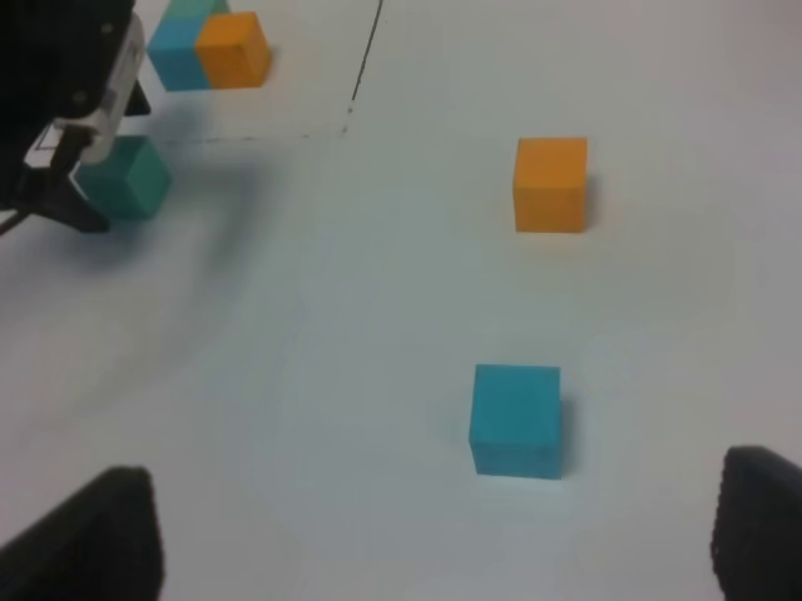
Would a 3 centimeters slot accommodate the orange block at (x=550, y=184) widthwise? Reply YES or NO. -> NO
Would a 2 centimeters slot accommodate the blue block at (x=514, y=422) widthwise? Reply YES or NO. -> NO
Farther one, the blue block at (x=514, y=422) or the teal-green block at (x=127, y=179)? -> teal-green block
